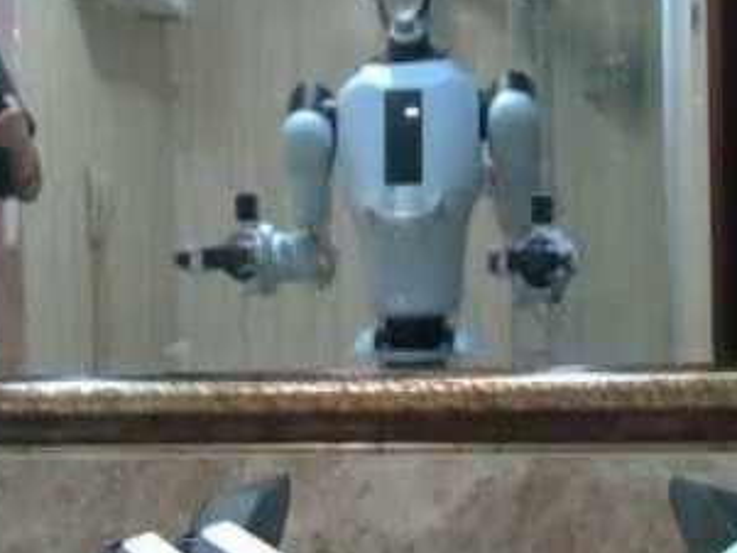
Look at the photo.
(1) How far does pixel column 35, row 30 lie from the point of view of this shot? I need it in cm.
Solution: 241.4 centimetres.
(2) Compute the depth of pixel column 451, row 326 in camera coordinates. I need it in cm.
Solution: 150.4 centimetres.
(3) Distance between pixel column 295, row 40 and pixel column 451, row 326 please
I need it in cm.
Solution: 182.1 centimetres.
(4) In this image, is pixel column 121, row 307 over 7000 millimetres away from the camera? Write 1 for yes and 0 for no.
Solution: 0
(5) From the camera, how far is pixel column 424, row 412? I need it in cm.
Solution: 82.5 centimetres.
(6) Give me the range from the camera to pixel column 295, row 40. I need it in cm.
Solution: 310.0 centimetres.
